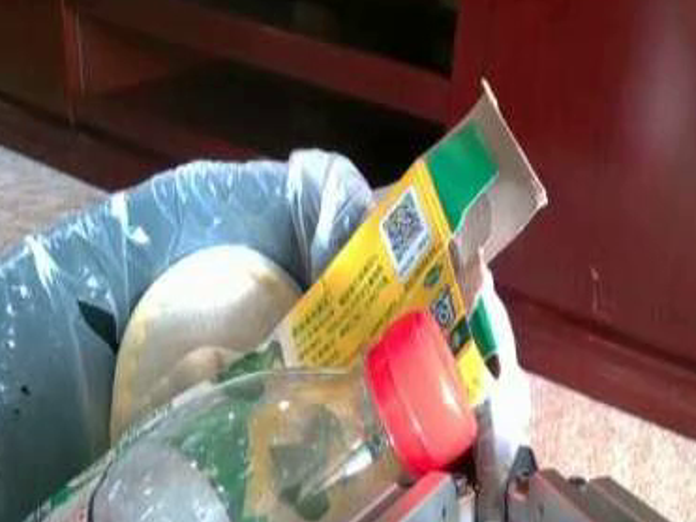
(1) Which is nearest the camera out of the green-and-yellow carton at pixel (404, 246) and the surface at (479, 261)?
Solution: The surface at (479, 261).
(2) Need the camera-distance difference: the surface at (366, 149) minus the surface at (102, 224). Answer in cm.
Solution: Roughly 73.4 centimeters.
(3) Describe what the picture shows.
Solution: A lined trash bin holds a clear plastic bottle with a red cap, a torn yellow and green box and a round whitish object, with dark red wooden furniture behind it.
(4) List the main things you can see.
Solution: Trash bin with plastic liner, plastic bottle, cardboard box, round whitish object, reddish wooden furniture, gripper
(5) How much distance lies between the surface at (479, 261) and the green-and-yellow carton at pixel (404, 246), point to point? Answer in cm.
Solution: Roughly 3.5 centimeters.
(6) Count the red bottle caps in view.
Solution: One
(7) Give an estimate of the distance between the surface at (87, 111) and the surface at (366, 149). Answer in cm.
Solution: Roughly 54.1 centimeters.
